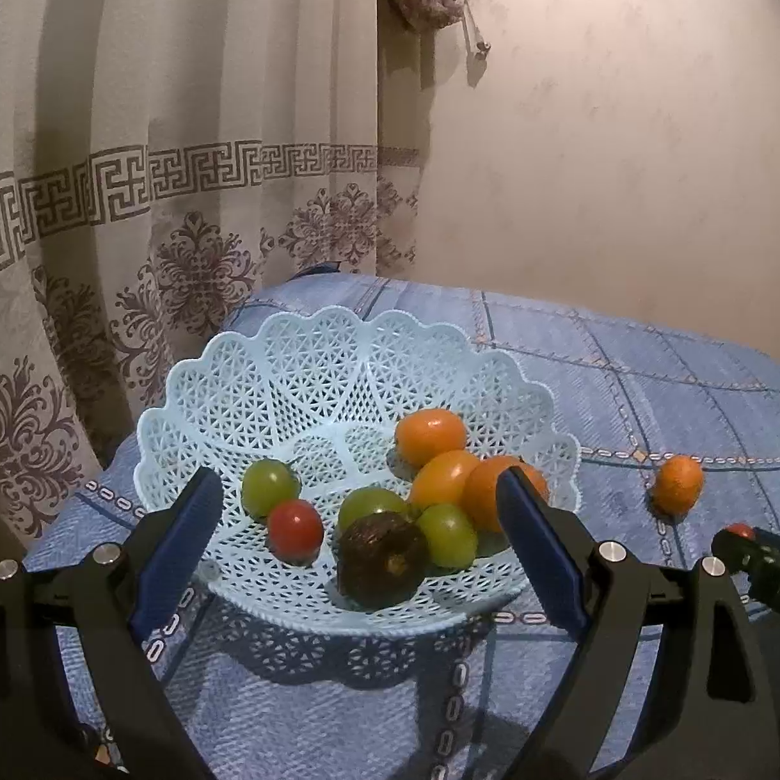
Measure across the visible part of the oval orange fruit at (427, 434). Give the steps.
Actual span ≈ 3.9 cm
Opposite edges: (396, 449), (461, 420)
Span in pixels = √((461 - 396)² + (449 - 420)²) = 71 px
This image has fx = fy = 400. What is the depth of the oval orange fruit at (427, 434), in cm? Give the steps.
Depth = focal length · actual span / span in pixels = 400 · 3.9 / 71 = 22.0 cm
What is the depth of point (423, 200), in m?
1.04
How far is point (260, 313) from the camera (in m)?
0.38
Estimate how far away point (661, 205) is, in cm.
80.0
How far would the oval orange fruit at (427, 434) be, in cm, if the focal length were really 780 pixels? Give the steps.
Depth = focal length · actual span / span in pixels = 780 · 3.9 / 71 = 42.8 cm
